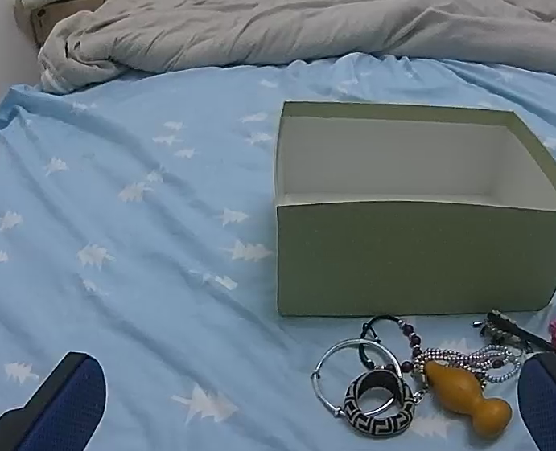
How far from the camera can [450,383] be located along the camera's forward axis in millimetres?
315

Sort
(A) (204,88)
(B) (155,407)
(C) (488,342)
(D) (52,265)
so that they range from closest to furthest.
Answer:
(B) (155,407)
(C) (488,342)
(D) (52,265)
(A) (204,88)

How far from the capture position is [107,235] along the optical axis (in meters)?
0.49

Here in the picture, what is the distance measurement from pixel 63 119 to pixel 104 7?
671 millimetres

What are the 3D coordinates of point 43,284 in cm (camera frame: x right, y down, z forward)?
(-22.4, 5.7, 43.5)

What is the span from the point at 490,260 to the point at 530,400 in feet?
0.91

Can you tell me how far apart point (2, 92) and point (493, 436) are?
1.63 metres

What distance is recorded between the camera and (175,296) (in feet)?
1.39

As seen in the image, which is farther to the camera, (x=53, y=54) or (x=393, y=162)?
(x=53, y=54)

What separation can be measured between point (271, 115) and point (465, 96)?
0.31 metres

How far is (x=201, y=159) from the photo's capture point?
0.61 m

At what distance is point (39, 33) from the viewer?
1.58m

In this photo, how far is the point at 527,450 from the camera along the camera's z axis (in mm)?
280

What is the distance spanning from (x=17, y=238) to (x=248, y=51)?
53.4cm

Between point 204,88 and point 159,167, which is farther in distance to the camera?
point 204,88

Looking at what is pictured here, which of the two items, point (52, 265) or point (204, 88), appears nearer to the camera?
point (52, 265)

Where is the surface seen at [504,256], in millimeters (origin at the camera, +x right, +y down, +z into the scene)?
(175, 25, 356)

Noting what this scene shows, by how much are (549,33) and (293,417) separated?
0.91 m

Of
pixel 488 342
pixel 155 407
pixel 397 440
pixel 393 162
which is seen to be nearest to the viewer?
pixel 397 440

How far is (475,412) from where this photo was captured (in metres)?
0.29

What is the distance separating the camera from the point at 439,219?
0.34 meters

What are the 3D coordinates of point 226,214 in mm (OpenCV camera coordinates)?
(-54, -12, 516)

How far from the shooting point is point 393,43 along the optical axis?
2.864 ft
